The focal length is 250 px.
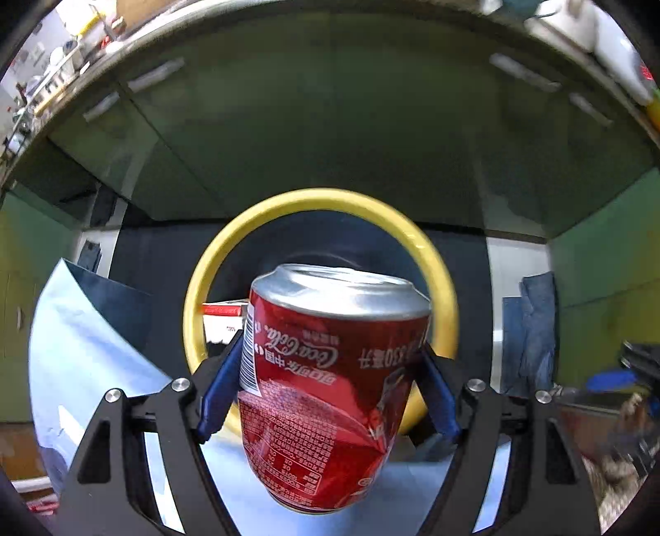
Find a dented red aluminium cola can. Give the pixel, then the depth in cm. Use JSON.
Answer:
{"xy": [332, 384], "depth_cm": 6.8}

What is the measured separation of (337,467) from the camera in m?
0.066

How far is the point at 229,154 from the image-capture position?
1.726 feet

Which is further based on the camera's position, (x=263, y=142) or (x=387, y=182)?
(x=387, y=182)

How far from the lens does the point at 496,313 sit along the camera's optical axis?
2.632ft

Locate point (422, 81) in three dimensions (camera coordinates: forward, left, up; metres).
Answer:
(0.302, -0.151, 0.300)

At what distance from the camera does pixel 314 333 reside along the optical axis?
0.067 meters

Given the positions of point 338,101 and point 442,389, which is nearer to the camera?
point 442,389

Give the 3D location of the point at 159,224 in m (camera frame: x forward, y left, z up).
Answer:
(0.983, 0.782, 0.214)

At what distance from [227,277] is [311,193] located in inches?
4.47

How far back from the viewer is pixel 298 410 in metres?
0.070

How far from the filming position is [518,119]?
0.310m

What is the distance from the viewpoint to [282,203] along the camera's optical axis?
0.734 ft

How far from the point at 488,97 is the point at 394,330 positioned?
45.9 cm

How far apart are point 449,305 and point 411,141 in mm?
400

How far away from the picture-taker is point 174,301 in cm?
87.7

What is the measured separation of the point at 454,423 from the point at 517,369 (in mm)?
1036

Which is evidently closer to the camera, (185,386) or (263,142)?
(185,386)
